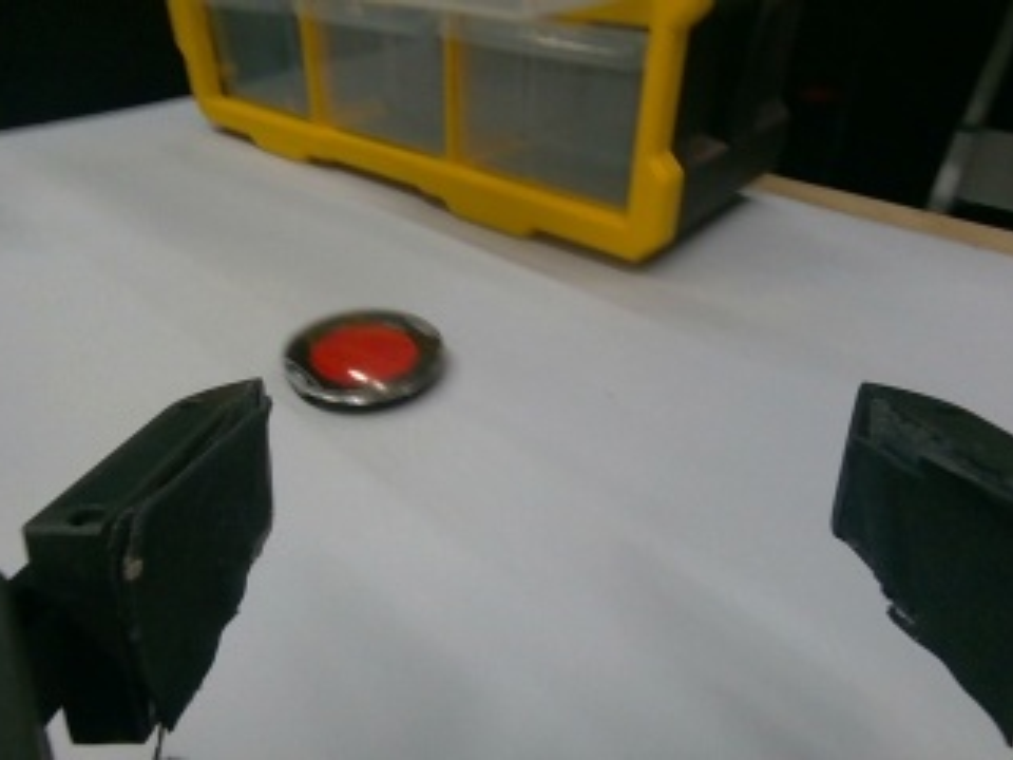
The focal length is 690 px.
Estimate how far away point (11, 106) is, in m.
0.64
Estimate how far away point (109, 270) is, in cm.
33.4
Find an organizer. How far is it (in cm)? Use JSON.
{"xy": [584, 121], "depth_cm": 32.2}
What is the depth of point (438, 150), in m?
0.40
